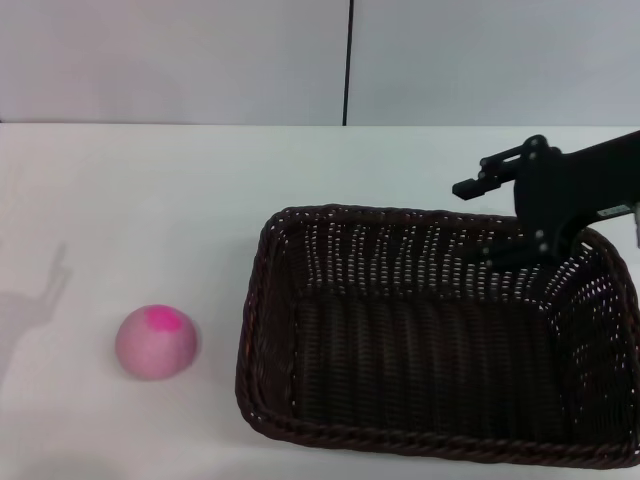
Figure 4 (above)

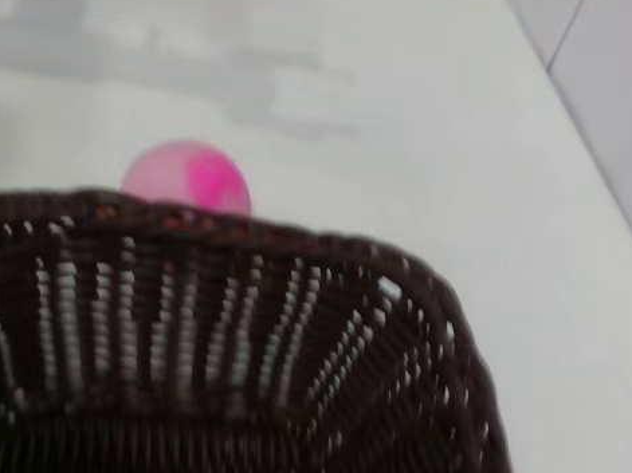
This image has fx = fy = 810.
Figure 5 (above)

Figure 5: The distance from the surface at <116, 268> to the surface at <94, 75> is 9.7 inches.
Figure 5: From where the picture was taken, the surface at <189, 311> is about 12.8 inches away.
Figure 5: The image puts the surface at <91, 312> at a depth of 12.6 inches.
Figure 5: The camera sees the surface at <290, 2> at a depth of 25.6 inches.
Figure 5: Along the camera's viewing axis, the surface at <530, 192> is 21.1 inches out.
